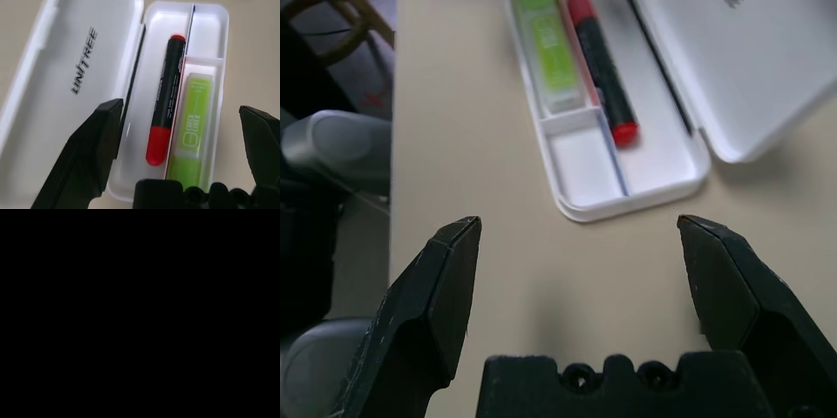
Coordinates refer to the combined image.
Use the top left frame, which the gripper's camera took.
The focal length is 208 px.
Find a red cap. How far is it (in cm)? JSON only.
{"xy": [158, 146], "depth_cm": 17.8}
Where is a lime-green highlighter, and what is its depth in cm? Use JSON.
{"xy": [194, 127], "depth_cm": 17.9}
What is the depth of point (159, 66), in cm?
21.1
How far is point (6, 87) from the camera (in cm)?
22.5
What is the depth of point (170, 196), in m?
0.060
